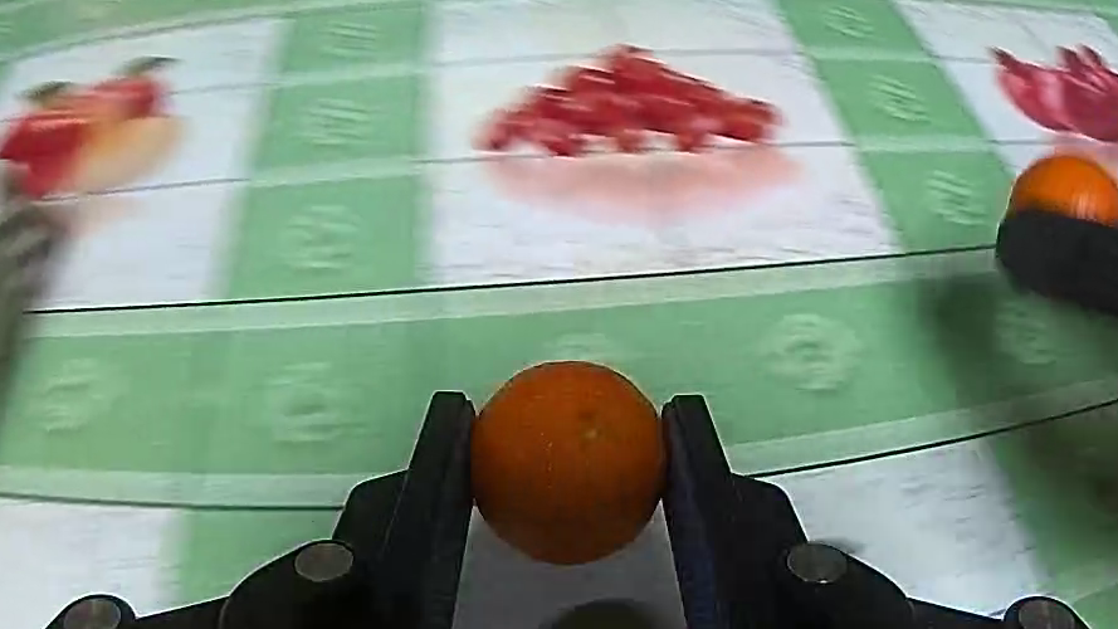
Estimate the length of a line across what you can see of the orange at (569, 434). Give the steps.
Real size ≈ 3.0 cm
Edge pixels: (569, 361), (569, 565)
Size in pixels = 565 − 361 = 204 px
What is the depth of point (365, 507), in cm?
9.2
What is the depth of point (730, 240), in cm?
21.5
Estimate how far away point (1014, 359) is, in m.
0.189
